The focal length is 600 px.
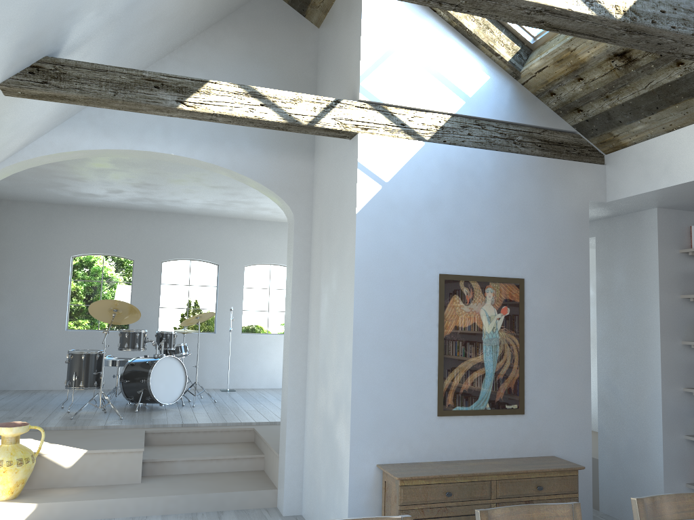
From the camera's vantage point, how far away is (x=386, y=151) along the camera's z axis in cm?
446

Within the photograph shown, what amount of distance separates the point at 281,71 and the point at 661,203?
3530mm

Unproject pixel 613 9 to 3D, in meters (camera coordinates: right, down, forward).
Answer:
(1.20, -1.13, 2.71)

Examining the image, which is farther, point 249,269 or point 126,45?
point 249,269

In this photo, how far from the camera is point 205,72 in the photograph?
5378 millimetres

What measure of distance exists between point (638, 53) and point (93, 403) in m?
7.53

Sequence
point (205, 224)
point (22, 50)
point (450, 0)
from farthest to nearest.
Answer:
point (205, 224) > point (22, 50) > point (450, 0)

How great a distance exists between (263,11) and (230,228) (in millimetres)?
5337

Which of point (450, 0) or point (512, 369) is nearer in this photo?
point (450, 0)

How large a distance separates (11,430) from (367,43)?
4.23 m

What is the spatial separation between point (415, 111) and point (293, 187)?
4.81ft

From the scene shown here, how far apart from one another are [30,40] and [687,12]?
3.54m

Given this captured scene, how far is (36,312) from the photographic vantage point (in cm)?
942

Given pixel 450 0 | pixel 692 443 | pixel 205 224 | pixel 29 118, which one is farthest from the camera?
pixel 205 224

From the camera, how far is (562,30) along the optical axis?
9.26 feet

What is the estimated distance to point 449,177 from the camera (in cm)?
461

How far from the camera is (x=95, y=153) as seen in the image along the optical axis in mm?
5147

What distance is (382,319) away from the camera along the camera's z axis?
14.2 feet

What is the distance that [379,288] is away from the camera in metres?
4.35

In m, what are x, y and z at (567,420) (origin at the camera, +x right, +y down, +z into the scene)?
(1.74, 1.26, 4.74)

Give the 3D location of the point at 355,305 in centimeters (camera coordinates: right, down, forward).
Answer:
(6, 32, 428)

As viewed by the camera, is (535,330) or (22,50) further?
(535,330)

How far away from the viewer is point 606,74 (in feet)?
14.1
